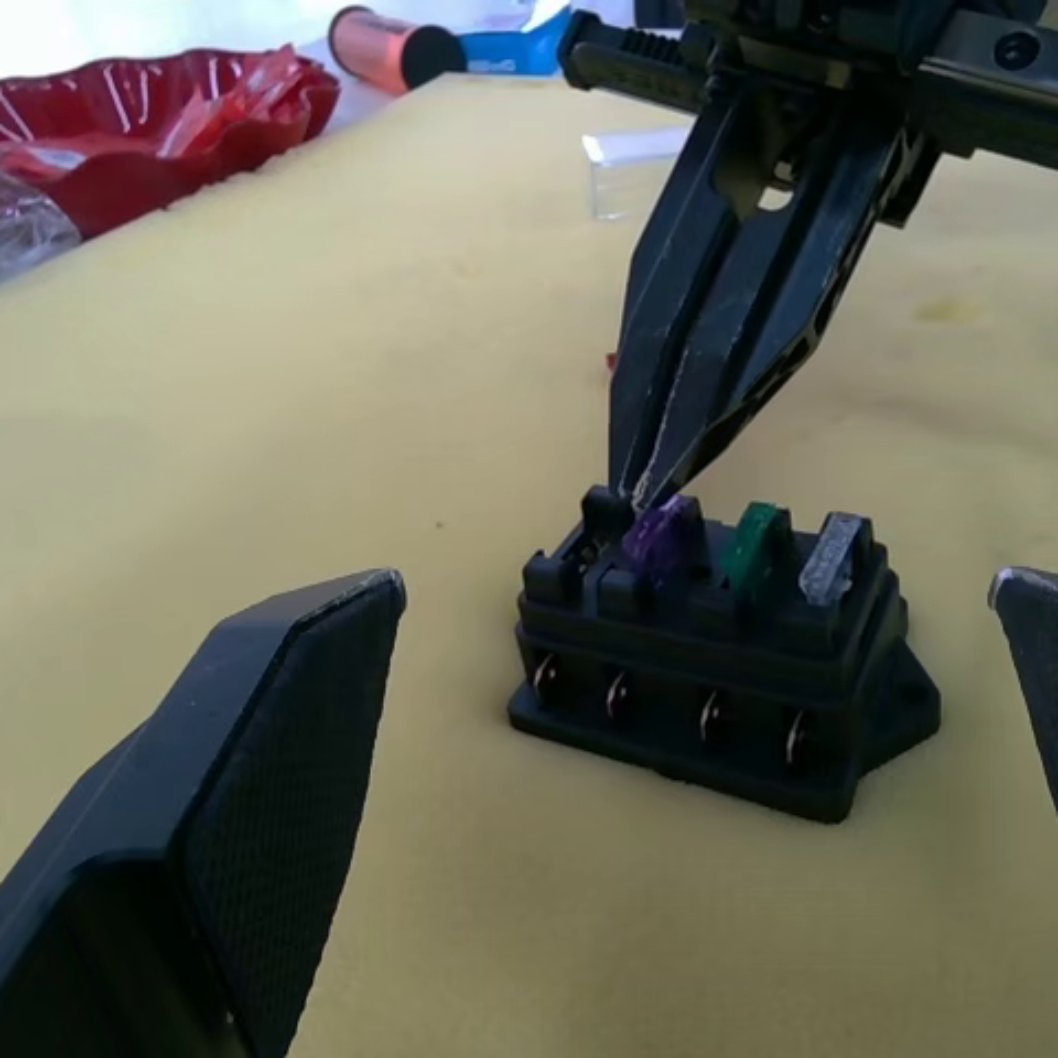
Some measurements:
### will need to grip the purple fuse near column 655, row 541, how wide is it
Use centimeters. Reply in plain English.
To grasp the purple fuse near column 655, row 541, the gripper must open about 1.0 cm.

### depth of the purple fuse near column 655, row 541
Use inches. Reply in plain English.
The purple fuse near column 655, row 541 appears at a camera distance of 5.9 in.

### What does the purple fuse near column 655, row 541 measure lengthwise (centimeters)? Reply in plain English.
The real-world length of the purple fuse near column 655, row 541 comes to approximately 1.5 cm.

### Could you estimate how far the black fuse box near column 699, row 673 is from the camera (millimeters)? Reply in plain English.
The camera is separated from the black fuse box near column 699, row 673 by 146 mm.

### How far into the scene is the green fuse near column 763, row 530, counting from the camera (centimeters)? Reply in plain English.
The green fuse near column 763, row 530 is at a depth of 14.5 cm.

